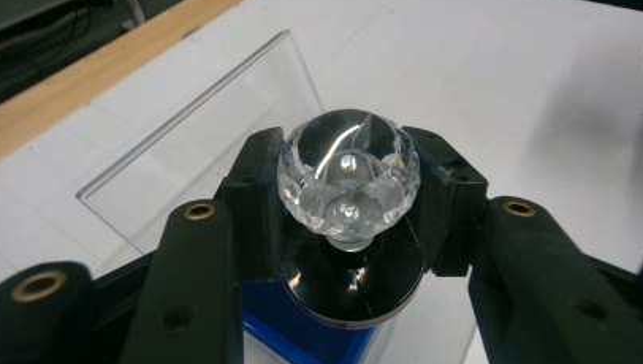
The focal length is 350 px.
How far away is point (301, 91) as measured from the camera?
0.22 m

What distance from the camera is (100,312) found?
0.211 feet

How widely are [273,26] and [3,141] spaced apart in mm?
269

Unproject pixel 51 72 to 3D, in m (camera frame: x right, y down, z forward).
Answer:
(-1.116, -0.455, 1.420)

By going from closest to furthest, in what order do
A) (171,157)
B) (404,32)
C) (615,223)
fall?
(171,157), (615,223), (404,32)

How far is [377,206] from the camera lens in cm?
8.2

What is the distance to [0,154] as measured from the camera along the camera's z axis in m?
0.29

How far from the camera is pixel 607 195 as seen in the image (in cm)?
23.3

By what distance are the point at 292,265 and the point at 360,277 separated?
0.02 metres

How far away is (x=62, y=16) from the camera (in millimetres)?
1584

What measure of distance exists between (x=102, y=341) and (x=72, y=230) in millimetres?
208

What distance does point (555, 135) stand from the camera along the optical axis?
267mm

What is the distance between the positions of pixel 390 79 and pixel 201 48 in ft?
0.63

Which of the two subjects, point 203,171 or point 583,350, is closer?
point 583,350

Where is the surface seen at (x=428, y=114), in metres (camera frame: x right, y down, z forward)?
(0.089, -0.056, 0.284)

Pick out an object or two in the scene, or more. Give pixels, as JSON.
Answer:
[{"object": "faceted clear-glass knob stamp", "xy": [349, 179]}]

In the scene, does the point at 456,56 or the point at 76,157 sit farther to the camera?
the point at 456,56

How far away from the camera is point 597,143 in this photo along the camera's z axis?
0.26m
